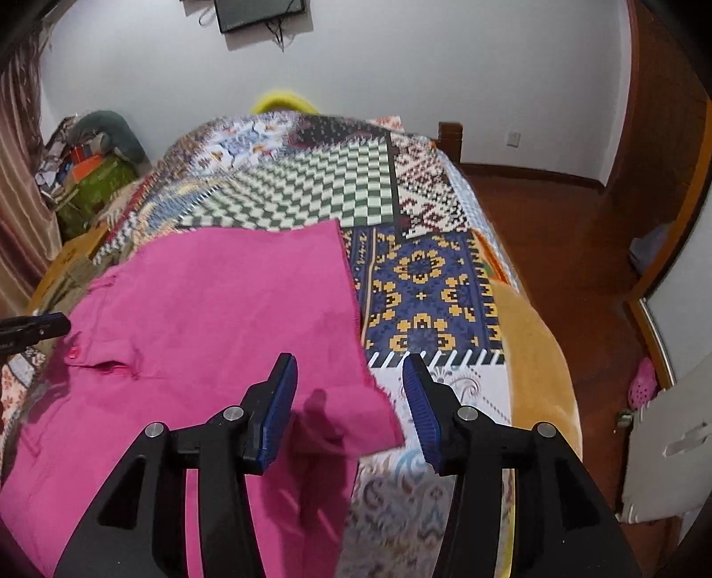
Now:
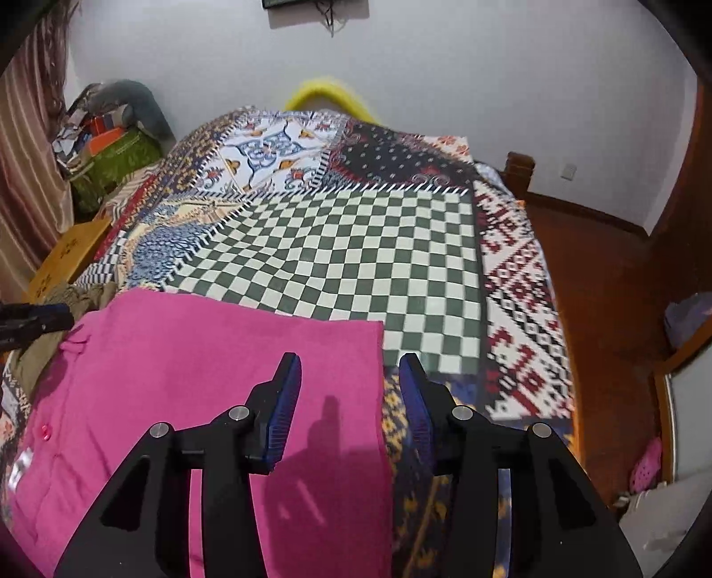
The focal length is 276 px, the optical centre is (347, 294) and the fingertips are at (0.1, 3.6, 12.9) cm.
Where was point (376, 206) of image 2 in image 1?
[322, 158]
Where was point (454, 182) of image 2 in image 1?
[375, 135]
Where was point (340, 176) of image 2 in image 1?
[297, 148]
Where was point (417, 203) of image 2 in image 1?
[349, 151]
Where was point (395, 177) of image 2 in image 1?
[334, 140]
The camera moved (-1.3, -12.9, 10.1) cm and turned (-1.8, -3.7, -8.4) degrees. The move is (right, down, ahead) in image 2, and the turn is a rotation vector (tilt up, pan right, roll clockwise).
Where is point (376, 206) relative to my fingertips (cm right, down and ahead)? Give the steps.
Same point in image 1: (322, 158)
Lens distortion: too large to triangulate
Depth ≈ 27.3 cm
Right of the camera ≈ 3.0 cm
Down from the camera ≈ -9.1 cm
Offset = (right, down, depth) - fingertips = (3.0, -9.1, 27.3) - (0.1, 3.6, 12.9) = (2.9, -12.7, 14.4) cm
Would closing now pinch that exact spot? no
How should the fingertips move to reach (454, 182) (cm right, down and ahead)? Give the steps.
Same point in image 1: (375, 135)
Lens distortion: too large to triangulate
Depth ≈ 27.6 cm
Right of the camera ≈ 12.0 cm
Down from the camera ≈ -12.7 cm
Offset = (right, down, depth) - fingertips = (12.0, -12.7, 27.6) - (0.1, 3.6, 12.9) = (11.9, -16.3, 14.7) cm
Would closing now pinch that exact spot? no
